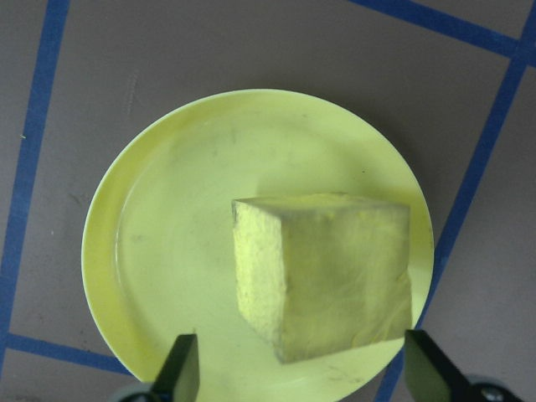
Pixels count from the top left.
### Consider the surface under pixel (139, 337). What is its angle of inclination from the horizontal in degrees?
36

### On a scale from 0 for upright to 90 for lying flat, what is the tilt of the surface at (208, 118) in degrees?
62

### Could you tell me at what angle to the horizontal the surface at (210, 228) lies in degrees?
1

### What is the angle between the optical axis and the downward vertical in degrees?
13

